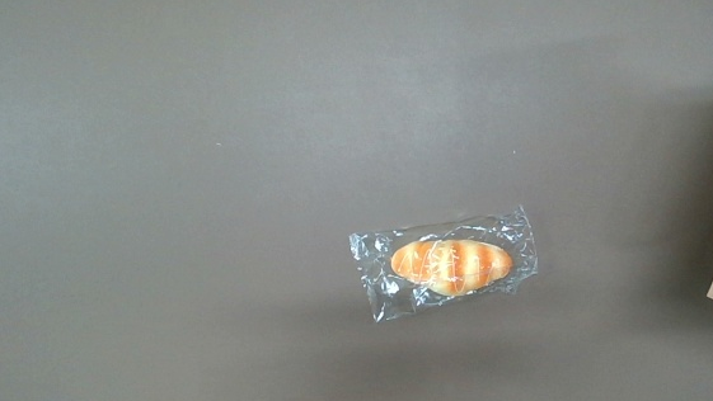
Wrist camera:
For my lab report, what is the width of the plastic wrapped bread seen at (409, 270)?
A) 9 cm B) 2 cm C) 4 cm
A) 9 cm
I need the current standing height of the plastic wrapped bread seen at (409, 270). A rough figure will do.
3 cm
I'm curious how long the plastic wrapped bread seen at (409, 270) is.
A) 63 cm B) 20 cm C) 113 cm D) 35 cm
B) 20 cm
